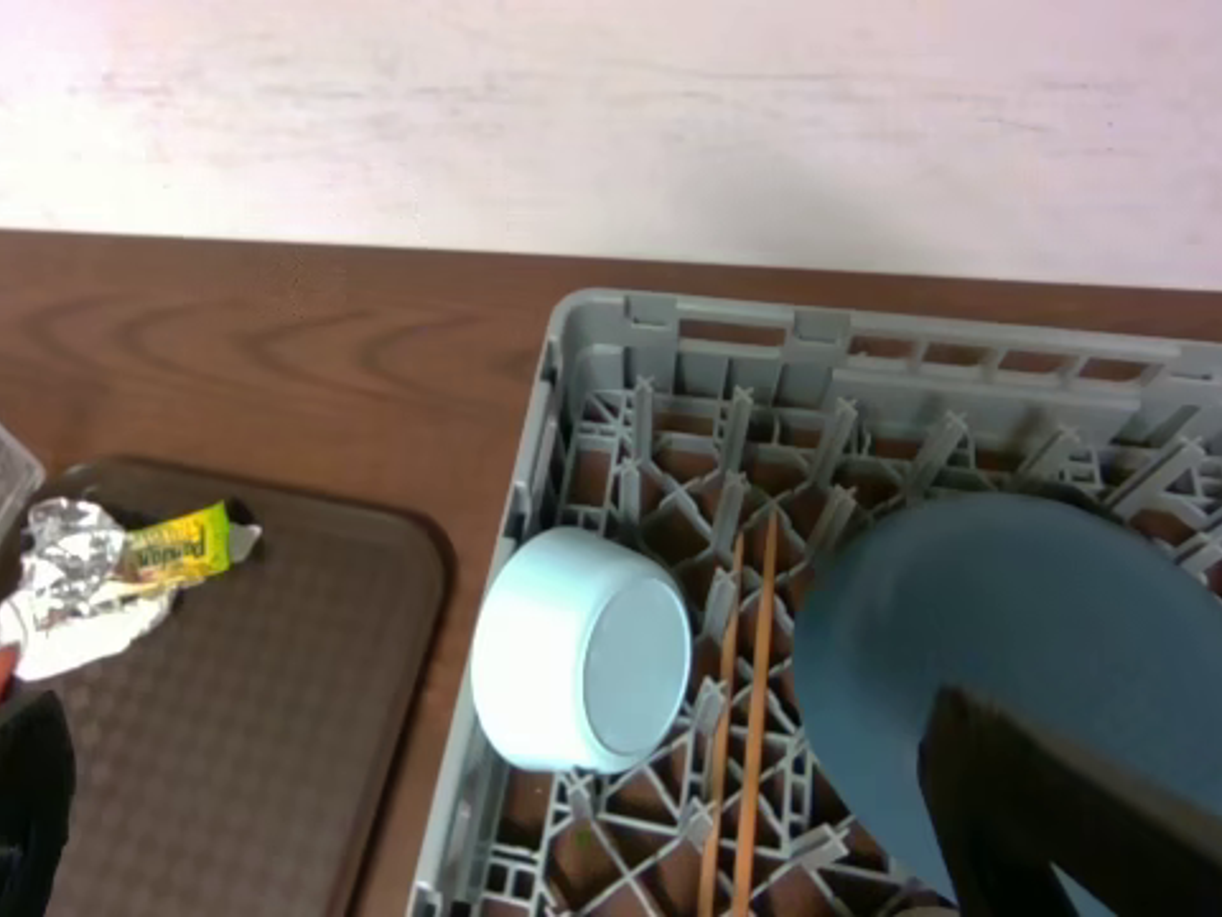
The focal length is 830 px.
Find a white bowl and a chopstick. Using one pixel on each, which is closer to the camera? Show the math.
White bowl: pixel (579, 653), depth ≈ 35.2 cm
Chopstick: pixel (726, 648), depth ≈ 44.6 cm
Compare the depths: 35.2 < 44.6
Closer to the camera: white bowl
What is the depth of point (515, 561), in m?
0.38
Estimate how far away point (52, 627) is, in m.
0.50
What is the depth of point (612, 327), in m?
0.50
